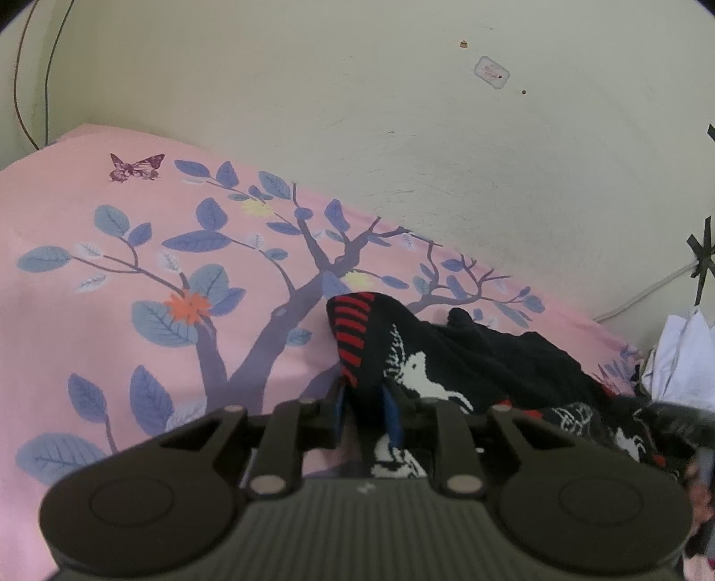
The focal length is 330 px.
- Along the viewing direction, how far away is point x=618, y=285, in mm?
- Roughly 383 mm from the viewpoint.
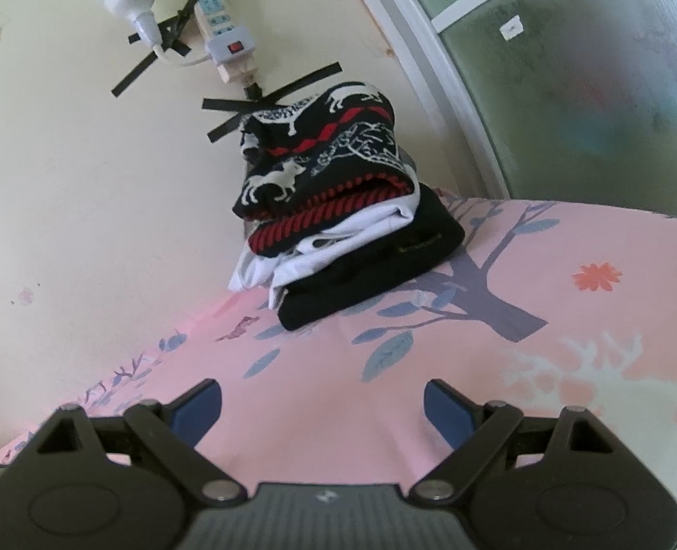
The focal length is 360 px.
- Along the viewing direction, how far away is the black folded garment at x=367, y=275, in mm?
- Roughly 312 mm from the viewpoint.
